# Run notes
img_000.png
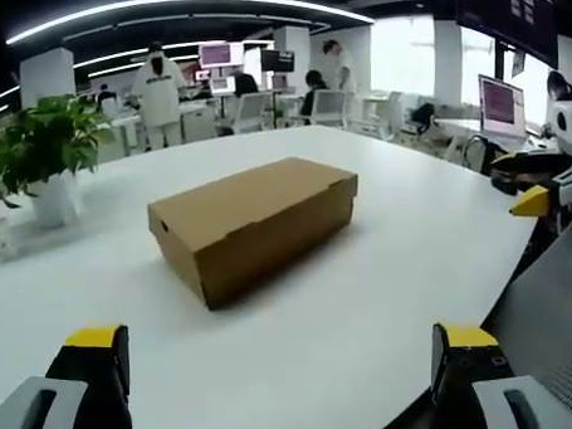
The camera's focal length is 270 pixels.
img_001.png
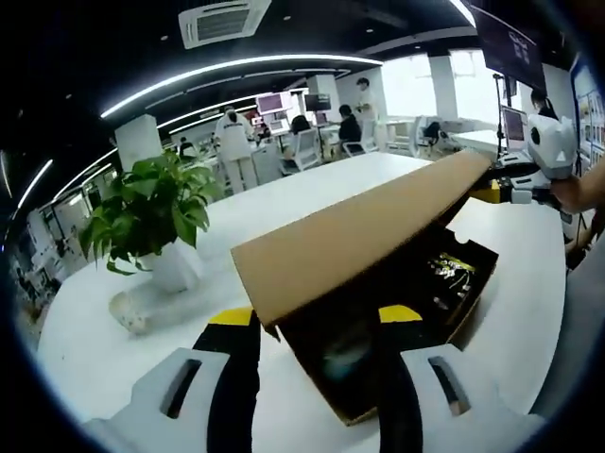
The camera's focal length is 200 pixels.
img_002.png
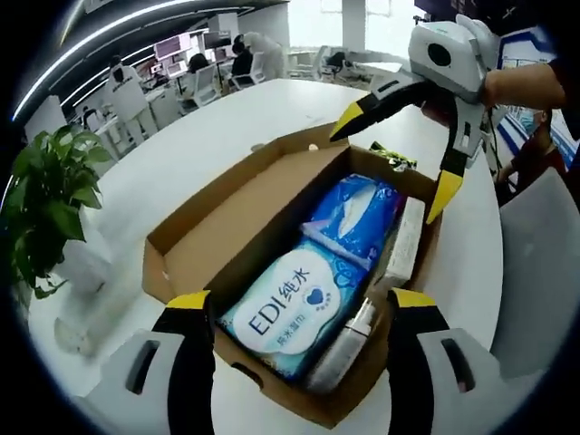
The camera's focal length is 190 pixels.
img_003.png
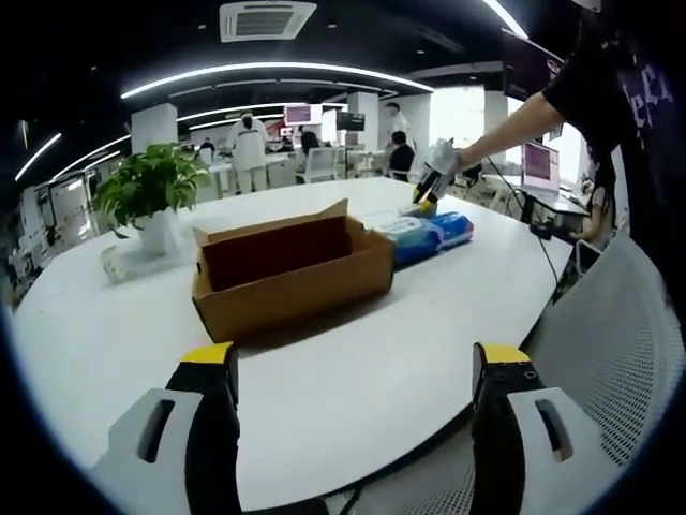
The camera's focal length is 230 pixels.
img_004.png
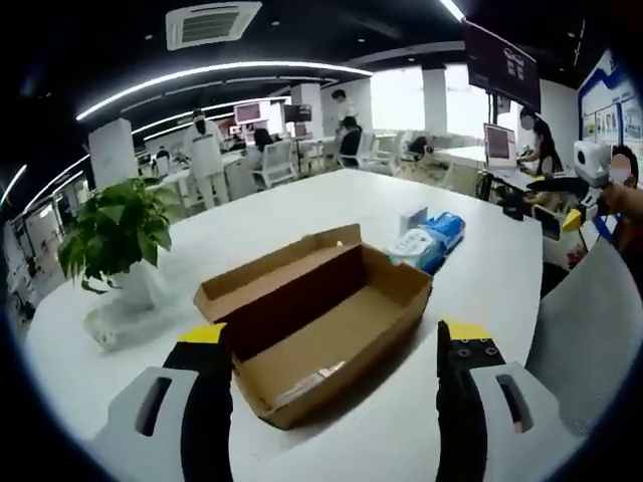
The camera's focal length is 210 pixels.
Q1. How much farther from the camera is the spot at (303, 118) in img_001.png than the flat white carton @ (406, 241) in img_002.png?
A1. 2.27m

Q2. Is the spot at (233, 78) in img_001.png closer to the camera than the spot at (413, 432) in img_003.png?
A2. no

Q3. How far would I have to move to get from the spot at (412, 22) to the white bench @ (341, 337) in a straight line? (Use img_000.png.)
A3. 6.07m

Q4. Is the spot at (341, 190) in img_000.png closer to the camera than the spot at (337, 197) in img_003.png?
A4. yes

